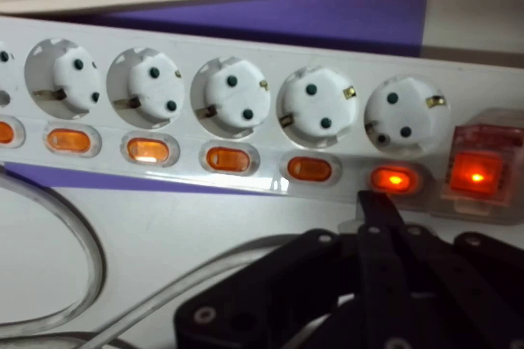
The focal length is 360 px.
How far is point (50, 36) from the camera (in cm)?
17.0
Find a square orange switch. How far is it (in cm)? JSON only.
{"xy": [478, 165], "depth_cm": 17.1}
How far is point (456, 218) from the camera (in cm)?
18.3
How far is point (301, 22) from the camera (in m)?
0.197
